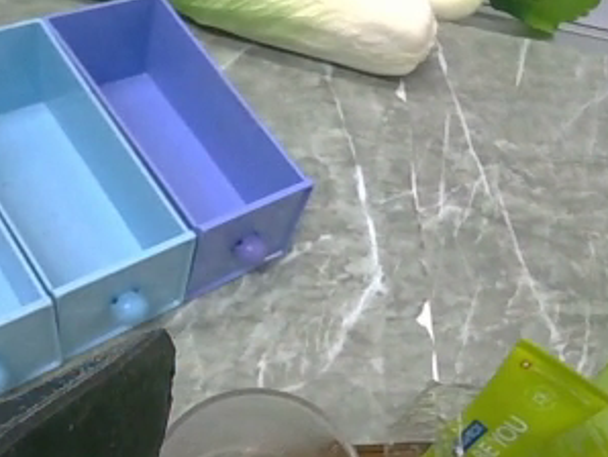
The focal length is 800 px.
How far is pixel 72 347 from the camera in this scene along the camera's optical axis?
17.57 inches

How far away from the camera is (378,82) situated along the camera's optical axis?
62.2cm

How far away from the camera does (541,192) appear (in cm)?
59.8

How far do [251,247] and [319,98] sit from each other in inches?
6.85

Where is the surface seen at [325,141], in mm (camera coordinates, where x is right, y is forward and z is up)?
(17, 578, 61)

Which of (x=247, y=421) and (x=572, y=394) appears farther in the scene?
(x=247, y=421)

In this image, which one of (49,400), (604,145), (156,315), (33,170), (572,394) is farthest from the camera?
(604,145)

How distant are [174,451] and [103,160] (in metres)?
0.222

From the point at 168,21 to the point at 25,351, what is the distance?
0.221m

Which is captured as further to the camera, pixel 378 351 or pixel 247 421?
pixel 378 351

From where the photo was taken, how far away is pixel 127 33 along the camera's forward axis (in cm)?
52.9

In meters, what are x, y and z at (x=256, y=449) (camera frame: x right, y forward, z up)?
(-0.020, 0.347, -0.095)

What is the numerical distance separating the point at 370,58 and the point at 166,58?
0.149m

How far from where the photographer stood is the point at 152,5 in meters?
0.521

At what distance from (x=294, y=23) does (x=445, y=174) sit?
15.2 cm

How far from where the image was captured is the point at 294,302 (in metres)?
0.502

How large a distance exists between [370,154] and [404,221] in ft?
0.196

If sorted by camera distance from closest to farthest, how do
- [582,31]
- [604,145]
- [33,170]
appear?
[33,170] < [604,145] < [582,31]

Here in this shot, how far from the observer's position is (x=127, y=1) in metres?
0.509

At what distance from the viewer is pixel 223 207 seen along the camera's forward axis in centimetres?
52.4

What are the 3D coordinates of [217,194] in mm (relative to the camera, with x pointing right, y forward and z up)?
(-53, 528, 21)

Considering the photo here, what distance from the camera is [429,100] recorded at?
623mm

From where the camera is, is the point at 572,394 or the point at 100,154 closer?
the point at 572,394
